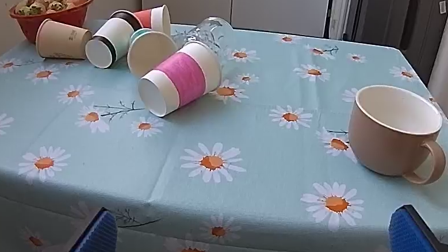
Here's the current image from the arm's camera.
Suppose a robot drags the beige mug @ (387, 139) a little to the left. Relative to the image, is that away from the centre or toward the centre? Toward the centre.
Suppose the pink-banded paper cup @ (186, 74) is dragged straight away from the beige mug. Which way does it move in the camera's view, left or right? Left.
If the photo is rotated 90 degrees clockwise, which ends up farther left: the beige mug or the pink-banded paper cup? The beige mug.
